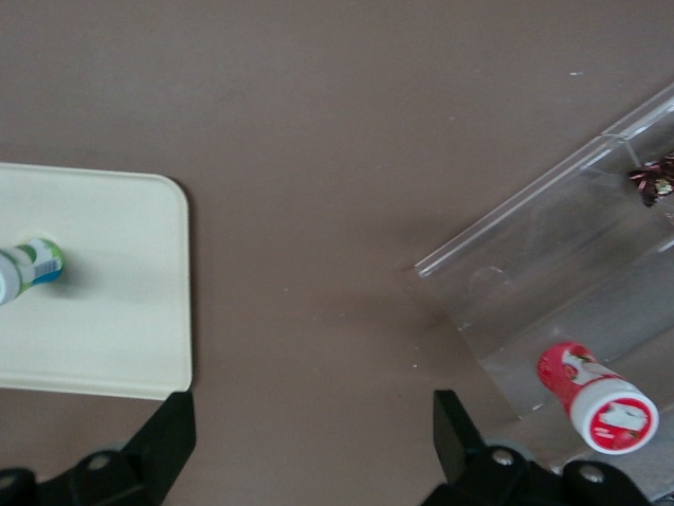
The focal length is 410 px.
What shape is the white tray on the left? It looks like a rectangle with rounded corners.
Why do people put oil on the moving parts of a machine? Oil reduces friction, so the parts move smoothly and wear out more slowly.
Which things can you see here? A white tray, a clear plastic container, two small canisters, a shiny dark wrapped item and black gripper fingers.
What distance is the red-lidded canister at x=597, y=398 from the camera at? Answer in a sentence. From the viewpoint of this photo, the red-lidded canister at x=597, y=398 is 294 mm away.
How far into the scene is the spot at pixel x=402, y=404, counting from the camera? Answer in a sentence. The distance between the camera and the spot at pixel x=402, y=404 comes out to 493 mm.
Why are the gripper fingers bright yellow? They aren't yellow; they're black.
